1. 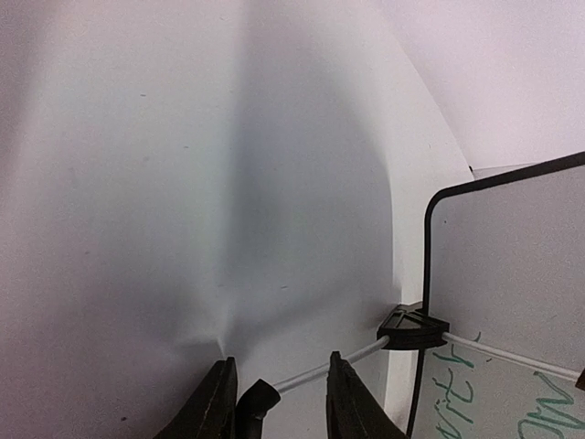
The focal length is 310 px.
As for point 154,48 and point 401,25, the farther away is point 401,25.
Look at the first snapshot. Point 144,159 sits eight centimetres from the camera.
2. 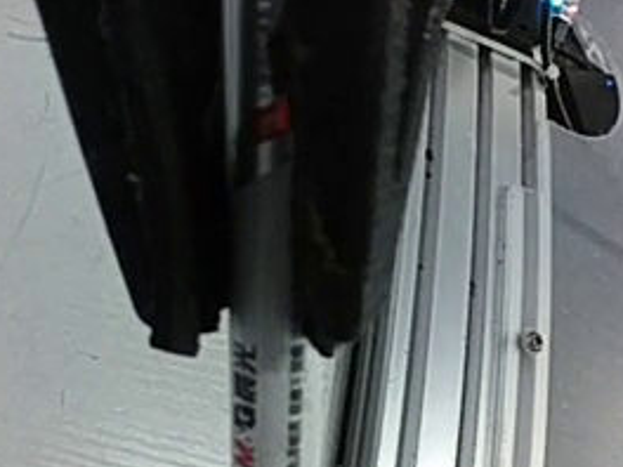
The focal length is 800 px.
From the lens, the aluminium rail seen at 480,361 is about thirty-six centimetres away.
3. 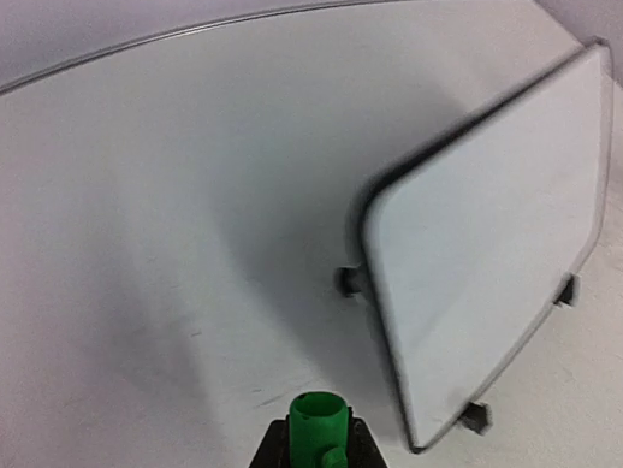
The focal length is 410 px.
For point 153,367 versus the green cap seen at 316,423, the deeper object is point 153,367.
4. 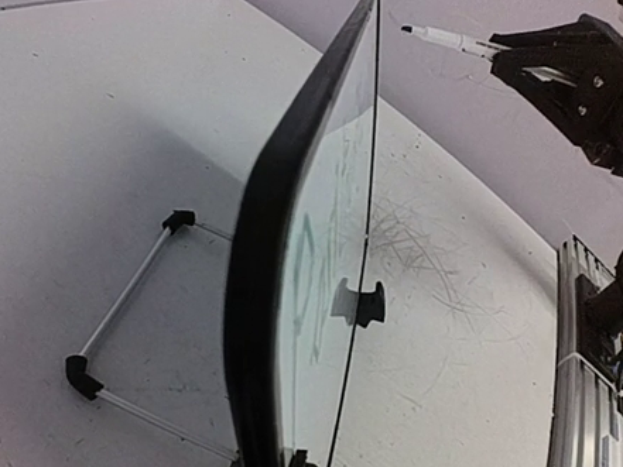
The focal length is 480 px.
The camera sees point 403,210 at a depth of fifty-two centimetres.
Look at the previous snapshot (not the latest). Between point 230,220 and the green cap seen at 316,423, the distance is twenty-nine centimetres.
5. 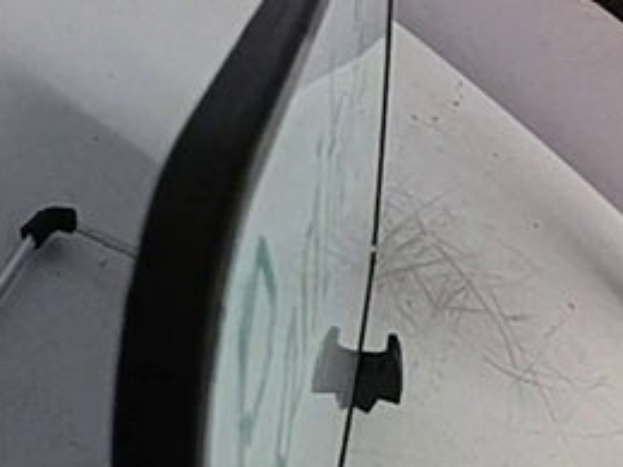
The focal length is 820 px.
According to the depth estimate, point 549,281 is fifty-four centimetres from the camera.
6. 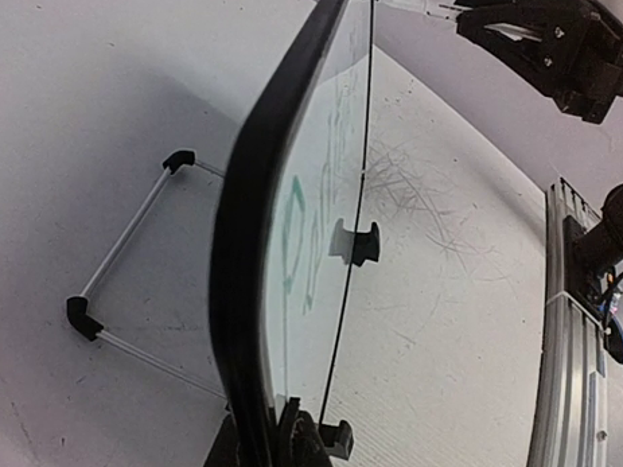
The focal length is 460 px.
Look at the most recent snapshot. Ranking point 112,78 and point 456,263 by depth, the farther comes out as point 456,263.
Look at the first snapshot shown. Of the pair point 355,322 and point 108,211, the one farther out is point 355,322.
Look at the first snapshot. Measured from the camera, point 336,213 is sixteen centimetres away.
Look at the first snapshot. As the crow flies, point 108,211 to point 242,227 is five centimetres.
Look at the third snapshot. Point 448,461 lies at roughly twenty-eight centimetres from the camera.
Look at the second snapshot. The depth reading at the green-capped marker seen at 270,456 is eight centimetres.
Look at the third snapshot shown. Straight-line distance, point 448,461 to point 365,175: twenty-seven centimetres.
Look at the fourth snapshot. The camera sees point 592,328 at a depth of fifty-five centimetres.
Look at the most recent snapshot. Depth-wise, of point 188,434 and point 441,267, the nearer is point 188,434.
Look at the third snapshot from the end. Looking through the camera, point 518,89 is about twenty-six centimetres away.
